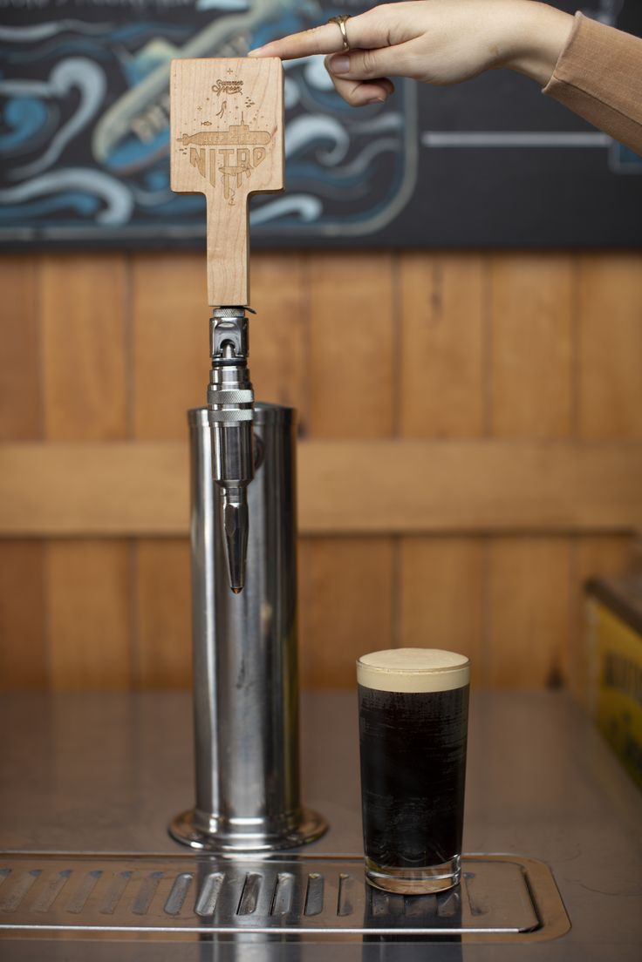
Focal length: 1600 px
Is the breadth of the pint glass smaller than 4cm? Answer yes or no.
no

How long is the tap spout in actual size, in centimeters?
19.0cm

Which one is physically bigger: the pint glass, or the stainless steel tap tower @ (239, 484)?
the stainless steel tap tower

